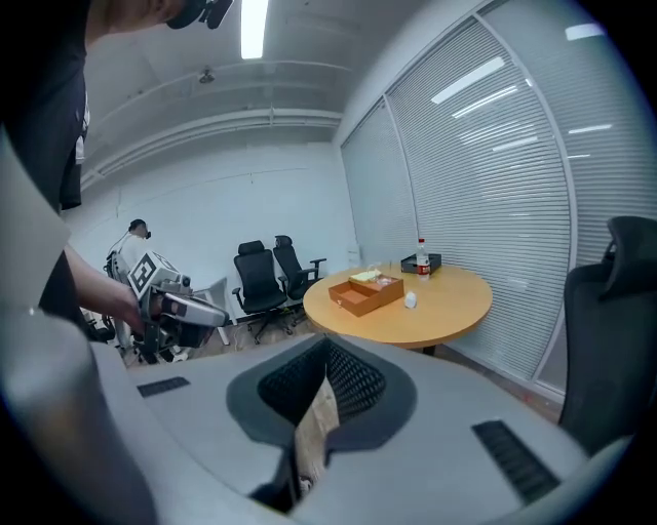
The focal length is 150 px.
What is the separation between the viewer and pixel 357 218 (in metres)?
2.121

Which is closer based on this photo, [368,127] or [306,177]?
[368,127]

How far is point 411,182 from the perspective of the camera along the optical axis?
3.787 feet

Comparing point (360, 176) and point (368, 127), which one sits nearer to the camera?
point (368, 127)

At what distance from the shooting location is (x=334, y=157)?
230.9 cm

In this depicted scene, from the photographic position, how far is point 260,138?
1.946 m

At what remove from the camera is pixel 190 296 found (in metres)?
0.209

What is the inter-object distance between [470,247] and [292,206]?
2.123m

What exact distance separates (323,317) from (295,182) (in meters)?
2.154

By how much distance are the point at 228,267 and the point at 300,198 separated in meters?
1.439

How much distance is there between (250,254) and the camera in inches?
75.78

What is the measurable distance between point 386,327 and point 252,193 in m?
2.323

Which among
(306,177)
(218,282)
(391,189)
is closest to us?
(391,189)

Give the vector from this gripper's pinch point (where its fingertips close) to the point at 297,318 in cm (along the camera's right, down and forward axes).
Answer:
(-42.6, 73.5, 183.8)

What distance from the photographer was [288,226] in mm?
2173

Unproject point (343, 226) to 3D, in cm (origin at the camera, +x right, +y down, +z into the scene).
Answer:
(21.1, -51.7, 239.7)

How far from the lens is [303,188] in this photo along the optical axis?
7.207ft

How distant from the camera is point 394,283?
0.617m

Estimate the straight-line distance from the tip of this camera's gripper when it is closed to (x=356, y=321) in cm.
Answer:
45.7

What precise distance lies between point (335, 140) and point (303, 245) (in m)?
1.795

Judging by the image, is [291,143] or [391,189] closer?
[391,189]

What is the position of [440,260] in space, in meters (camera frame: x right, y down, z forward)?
(0.790, 0.015, 0.966)

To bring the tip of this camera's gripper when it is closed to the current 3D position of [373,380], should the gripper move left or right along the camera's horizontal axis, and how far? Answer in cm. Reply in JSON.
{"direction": "right", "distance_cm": 2.6}

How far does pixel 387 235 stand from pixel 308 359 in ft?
5.516

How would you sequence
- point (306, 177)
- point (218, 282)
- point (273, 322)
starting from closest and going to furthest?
point (218, 282) < point (273, 322) < point (306, 177)

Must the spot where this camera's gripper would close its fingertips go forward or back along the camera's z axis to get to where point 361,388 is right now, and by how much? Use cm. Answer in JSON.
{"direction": "back", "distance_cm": 4.5}

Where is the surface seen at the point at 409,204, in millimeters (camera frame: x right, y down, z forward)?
(696, -479, 1237)
